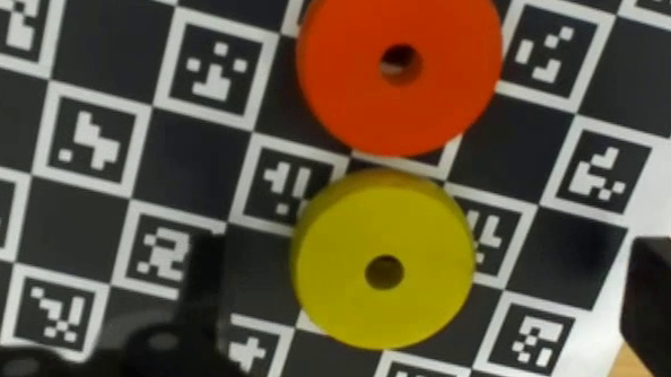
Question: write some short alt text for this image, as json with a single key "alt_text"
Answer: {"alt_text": "an orange-red disc and a yellow disc, each with a center hole, on a black and white checkered marker board"}

Question: Estimate the yellow circle at pixel (342, 233)'s real width, not how big it looks in the image. Give it in millimeters. Digits only.
Answer: 36

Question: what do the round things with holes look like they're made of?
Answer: maybe painted wood or plastic

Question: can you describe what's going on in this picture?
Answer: two round discs with holes in their centers, one orange-red and one yellow, sit next to each other on a black and white checkered board covered in square marker patterns. some dark, blurry shapes poke in at the bottom left and right edges, probably parts of the gripper.

